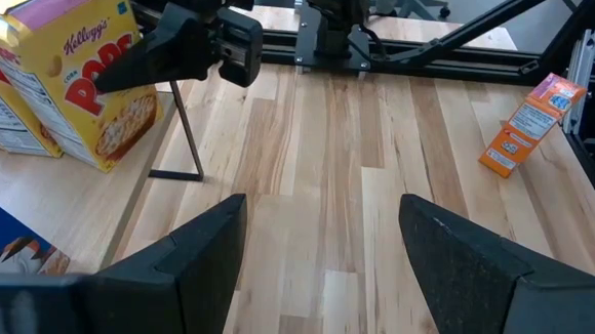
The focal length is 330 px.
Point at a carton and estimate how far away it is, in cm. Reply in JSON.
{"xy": [54, 27], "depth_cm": 17.7}
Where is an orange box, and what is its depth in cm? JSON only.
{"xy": [552, 98], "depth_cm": 36.8}
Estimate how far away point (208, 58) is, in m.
0.252
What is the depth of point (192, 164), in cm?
43.9
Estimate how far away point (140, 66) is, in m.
0.224
